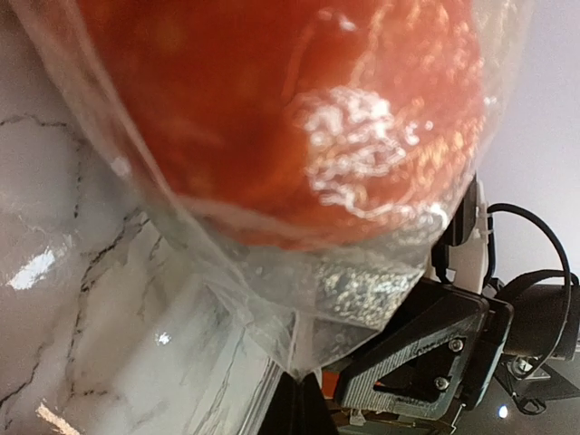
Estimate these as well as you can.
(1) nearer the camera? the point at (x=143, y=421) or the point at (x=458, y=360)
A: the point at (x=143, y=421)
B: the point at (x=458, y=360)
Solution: A
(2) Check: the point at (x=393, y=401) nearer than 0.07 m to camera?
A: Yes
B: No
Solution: B
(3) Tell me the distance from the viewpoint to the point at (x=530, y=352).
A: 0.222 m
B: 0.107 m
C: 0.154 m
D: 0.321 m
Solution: C
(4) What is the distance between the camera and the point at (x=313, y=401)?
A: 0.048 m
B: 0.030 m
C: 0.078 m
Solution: C
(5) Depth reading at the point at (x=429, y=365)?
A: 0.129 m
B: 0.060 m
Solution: A
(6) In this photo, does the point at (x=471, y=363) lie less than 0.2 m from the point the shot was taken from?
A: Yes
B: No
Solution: A
